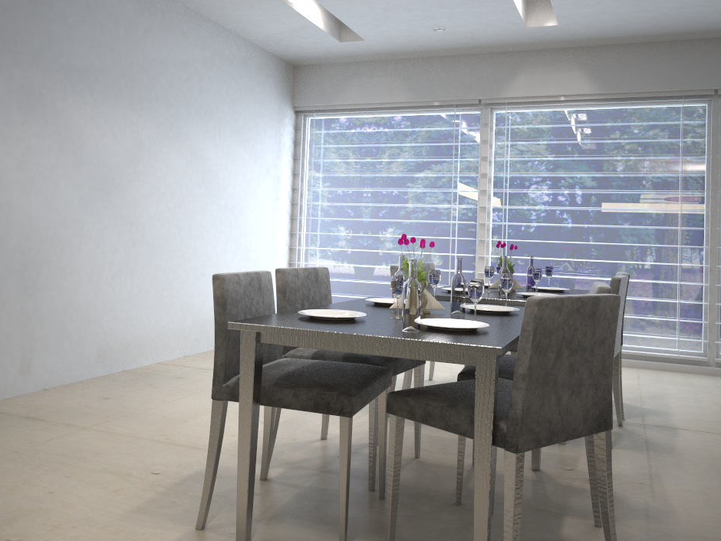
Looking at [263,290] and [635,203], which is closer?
[263,290]

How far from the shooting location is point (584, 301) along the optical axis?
5.81 ft

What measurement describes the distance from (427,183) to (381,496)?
3928mm

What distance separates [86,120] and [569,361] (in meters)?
3.21

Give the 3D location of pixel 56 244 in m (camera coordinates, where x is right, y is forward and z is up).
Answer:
(-1.69, 3.77, 0.15)

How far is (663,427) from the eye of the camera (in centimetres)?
351

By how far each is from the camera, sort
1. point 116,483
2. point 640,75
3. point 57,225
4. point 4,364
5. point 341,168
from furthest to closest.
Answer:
point 341,168 > point 640,75 > point 57,225 > point 4,364 > point 116,483

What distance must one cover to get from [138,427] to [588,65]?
4.24 metres

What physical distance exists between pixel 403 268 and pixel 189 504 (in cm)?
105

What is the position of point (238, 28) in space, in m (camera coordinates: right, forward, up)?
(-0.95, 5.16, 1.89)

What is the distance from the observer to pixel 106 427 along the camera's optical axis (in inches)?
122

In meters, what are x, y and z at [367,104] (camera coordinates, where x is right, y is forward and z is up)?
(0.06, 6.02, 1.49)

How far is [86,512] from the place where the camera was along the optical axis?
219cm

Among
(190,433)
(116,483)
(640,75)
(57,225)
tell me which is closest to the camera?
(116,483)

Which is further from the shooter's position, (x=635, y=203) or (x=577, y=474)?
(x=635, y=203)

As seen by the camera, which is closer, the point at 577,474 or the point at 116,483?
the point at 116,483

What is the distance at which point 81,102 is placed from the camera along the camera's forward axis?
385 centimetres

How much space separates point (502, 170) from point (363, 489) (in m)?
3.81

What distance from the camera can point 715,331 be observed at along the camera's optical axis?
5113 millimetres

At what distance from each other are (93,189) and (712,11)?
414 centimetres

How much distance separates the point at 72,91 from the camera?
3.78m

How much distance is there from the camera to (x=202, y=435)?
10.0 feet

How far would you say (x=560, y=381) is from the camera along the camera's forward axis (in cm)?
176
